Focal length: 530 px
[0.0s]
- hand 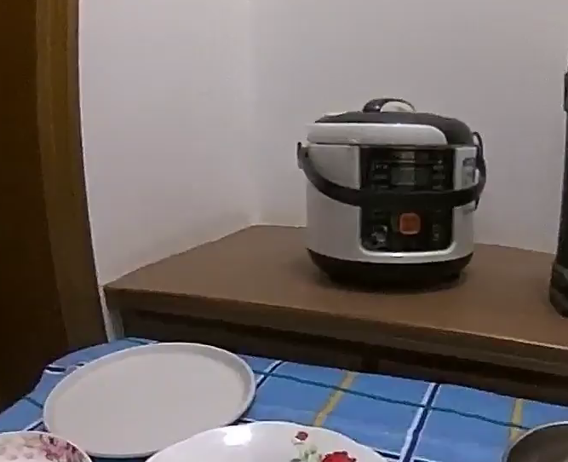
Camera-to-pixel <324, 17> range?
I'd say 0.869 meters.
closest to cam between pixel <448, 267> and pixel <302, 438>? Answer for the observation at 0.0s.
It looks like pixel <302, 438> is nearer.
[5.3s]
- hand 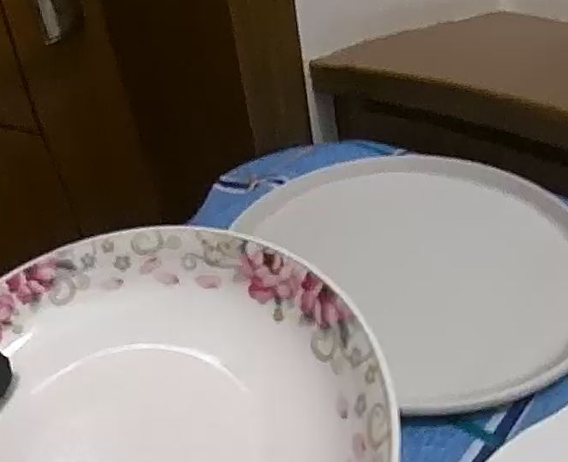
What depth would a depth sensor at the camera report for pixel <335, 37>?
Pixel <335, 37> sits about 0.458 meters away.
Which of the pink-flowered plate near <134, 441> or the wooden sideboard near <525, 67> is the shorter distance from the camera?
The closer one is the pink-flowered plate.
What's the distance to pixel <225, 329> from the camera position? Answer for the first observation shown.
Roughly 0.587 meters from the viewpoint.
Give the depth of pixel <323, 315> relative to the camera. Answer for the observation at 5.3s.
Pixel <323, 315> sits about 0.153 meters away.
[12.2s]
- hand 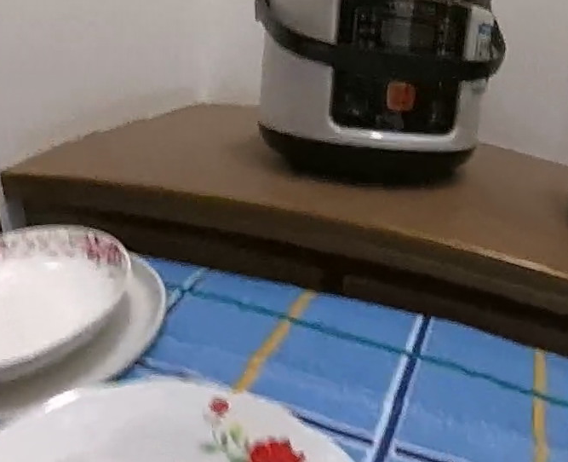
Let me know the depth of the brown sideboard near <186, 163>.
Its depth is about 0.486 meters.
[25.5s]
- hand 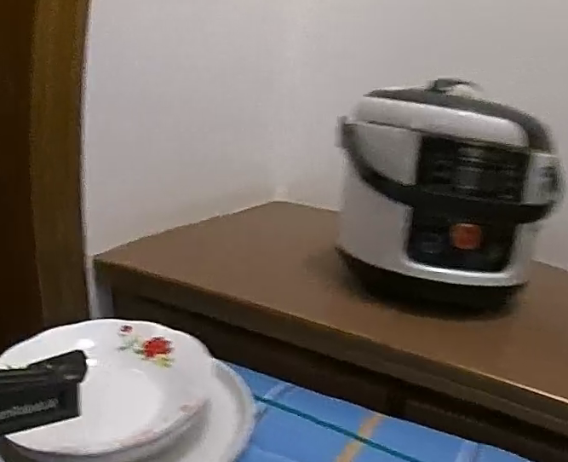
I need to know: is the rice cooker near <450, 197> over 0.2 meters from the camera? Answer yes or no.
yes
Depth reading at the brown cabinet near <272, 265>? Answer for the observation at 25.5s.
About 0.567 meters.
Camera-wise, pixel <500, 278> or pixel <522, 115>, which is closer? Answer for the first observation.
Pixel <500, 278>, by the look of it.
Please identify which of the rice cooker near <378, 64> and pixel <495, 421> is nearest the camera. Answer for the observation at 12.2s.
Pixel <495, 421> is closer.
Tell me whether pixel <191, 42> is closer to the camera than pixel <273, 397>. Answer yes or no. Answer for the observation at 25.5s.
no
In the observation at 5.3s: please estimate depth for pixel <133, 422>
0.154 meters, roughly.
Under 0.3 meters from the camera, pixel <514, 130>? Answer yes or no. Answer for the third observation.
no
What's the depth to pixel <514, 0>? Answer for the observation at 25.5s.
It's about 0.645 meters away.
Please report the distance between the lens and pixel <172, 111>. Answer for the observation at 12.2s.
0.746 meters.
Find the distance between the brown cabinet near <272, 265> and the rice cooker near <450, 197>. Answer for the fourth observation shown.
approx 0.219 meters
